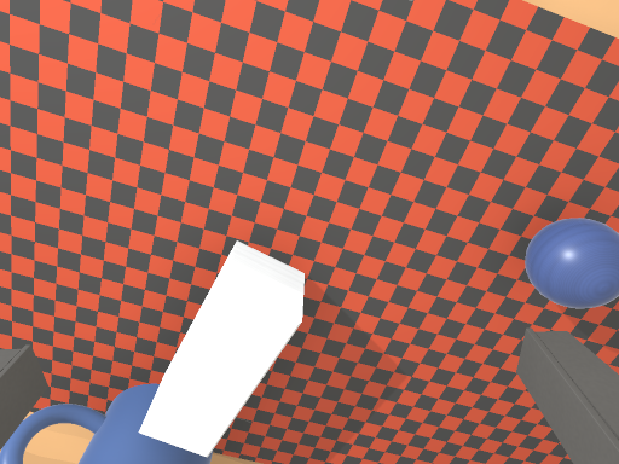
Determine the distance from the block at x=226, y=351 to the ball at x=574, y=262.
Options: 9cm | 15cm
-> 15cm
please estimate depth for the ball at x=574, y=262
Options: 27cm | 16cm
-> 16cm
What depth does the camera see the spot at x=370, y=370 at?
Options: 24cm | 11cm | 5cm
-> 24cm
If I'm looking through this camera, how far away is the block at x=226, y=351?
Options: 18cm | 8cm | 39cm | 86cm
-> 18cm
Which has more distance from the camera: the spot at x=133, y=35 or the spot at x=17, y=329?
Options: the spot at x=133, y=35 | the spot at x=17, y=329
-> the spot at x=17, y=329
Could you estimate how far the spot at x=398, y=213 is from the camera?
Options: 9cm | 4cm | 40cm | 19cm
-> 19cm
